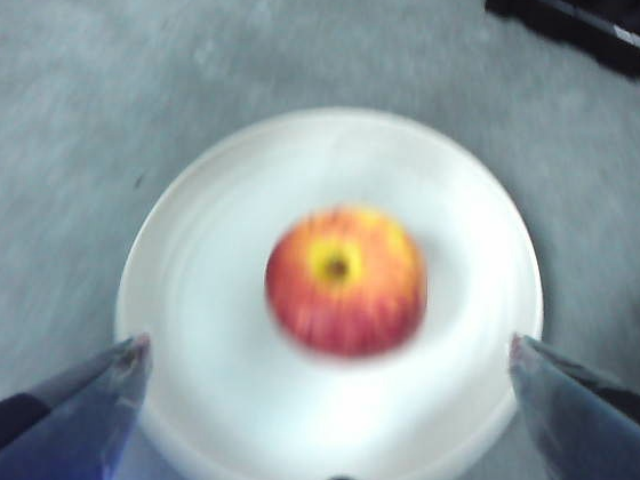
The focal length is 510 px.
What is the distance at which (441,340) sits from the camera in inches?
9.77

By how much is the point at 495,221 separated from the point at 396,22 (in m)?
0.154

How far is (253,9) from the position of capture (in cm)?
34.7

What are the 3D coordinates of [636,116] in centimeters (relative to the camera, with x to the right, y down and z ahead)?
(16.9, -6.7, 27.4)

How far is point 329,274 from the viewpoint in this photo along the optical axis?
0.652 feet

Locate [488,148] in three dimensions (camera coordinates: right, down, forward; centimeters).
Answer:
(9.3, -5.1, 28.3)

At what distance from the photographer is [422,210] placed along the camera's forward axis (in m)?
0.272

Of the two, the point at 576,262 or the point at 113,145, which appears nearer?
the point at 576,262

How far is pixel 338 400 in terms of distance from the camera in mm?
243

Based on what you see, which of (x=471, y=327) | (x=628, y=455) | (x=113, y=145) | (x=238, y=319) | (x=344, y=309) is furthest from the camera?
(x=113, y=145)

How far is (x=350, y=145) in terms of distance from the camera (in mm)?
283

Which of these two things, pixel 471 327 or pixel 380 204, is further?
pixel 380 204

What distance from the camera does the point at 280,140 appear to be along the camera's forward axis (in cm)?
29.4

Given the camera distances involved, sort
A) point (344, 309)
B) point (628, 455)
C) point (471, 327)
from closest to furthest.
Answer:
point (628, 455), point (344, 309), point (471, 327)

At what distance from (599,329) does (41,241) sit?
11.99 inches

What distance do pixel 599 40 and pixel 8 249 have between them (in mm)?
356

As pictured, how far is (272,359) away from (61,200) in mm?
167

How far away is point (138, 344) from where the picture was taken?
0.099 metres

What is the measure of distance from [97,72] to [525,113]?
0.892 ft

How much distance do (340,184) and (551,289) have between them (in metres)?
0.123

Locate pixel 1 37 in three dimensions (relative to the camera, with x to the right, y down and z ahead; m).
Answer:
(-0.228, -0.145, 0.377)

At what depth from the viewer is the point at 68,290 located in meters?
0.293

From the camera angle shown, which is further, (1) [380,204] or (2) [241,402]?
(1) [380,204]
